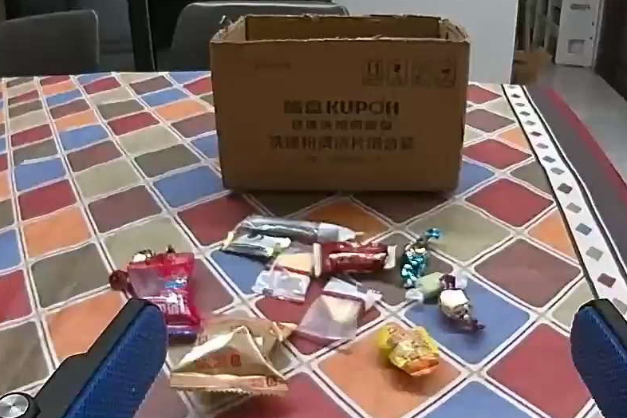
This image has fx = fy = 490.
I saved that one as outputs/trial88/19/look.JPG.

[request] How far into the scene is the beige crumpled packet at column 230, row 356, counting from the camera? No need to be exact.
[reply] Approx. 26 cm.
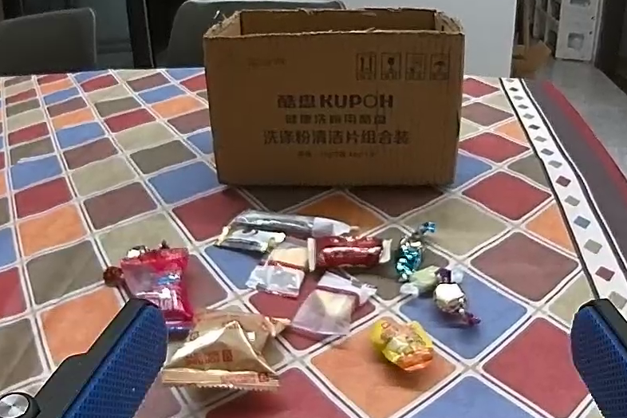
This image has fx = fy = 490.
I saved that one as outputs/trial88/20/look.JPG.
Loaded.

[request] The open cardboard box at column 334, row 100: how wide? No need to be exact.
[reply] Approx. 23 cm.
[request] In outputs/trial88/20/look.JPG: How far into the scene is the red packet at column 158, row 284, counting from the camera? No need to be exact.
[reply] Approx. 32 cm.
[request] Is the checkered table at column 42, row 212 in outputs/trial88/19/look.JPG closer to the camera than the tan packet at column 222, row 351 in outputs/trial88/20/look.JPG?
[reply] No.
